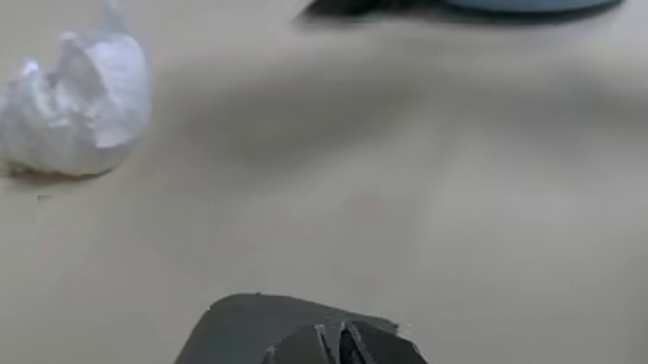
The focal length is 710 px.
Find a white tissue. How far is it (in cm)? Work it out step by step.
Pixel: (74, 119)
Edge pixels: (7, 170), (143, 50)
Size in the image = sqrt((143 - 7)**2 + (170 - 50)**2) = 181 px
Physical size ~ 7.1 cm
Distance = focal length * physical size / size in the image = 710 * 7.1 / 181 = 27.9 cm
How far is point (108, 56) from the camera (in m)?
0.269
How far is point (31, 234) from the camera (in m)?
0.247
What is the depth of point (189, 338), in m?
0.204
